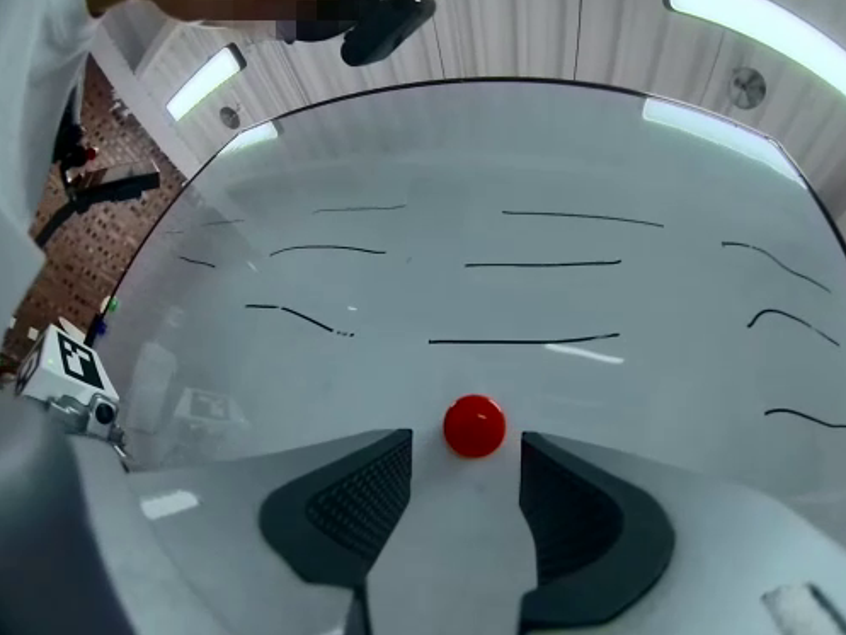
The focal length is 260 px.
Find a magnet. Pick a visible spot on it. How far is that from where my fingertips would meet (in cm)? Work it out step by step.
Where the fingertips would meet: at (446, 427), depth ≈ 10.7 cm
Magnet: at (472, 426), depth ≈ 11.4 cm
Ahead = object depth - fingertip depth = 11.4 - 10.7 = 0.7 cm
Right of the fingertips ≈ 1.2 cm
Down from the fingertips ≈ 0.3 cm
Distance = sqrt(ahead^2 + right^2 + down^2) = sqrt(0.7^2 + 1.2^2 + 0.3^2) = 1.4 cm
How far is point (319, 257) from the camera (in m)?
0.193
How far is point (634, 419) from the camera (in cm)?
11.3
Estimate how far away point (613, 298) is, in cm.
14.5
